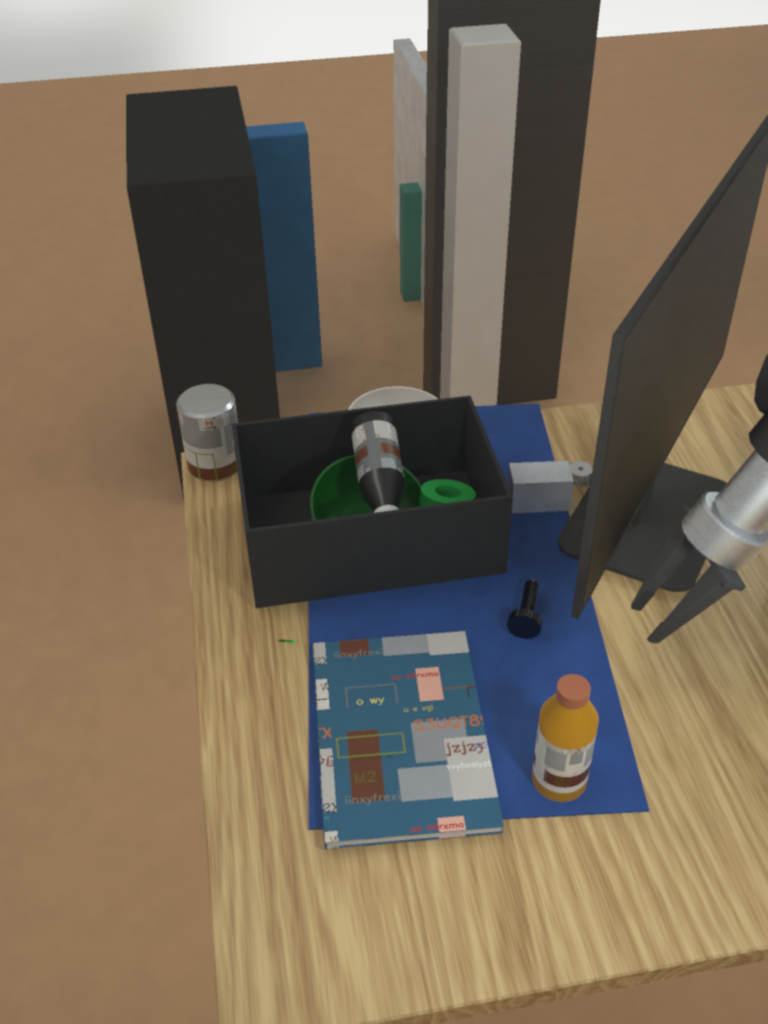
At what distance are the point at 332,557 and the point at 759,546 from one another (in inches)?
20.45

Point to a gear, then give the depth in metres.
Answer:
(581,473), 1.397 metres

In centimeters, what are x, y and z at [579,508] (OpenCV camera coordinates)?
(24.6, -0.4, 135.5)

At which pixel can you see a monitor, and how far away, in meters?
[664, 391], 1.146 meters

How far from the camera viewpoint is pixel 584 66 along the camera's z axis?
2486 mm

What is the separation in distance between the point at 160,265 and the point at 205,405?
1.081m

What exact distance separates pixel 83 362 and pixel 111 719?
139.9cm

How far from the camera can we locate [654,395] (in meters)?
1.101

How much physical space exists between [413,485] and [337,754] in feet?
1.231

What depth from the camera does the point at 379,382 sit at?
3193 millimetres

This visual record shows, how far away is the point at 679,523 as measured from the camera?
892mm

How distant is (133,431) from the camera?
3030 millimetres

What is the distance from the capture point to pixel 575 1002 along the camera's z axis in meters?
1.819

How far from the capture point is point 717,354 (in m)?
1.417

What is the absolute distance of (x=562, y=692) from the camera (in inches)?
38.21

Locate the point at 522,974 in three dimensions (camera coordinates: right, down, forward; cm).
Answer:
(11.9, 39.7, 92.5)

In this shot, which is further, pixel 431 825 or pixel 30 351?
pixel 30 351

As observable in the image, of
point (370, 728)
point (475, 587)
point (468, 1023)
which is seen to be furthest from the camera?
point (468, 1023)
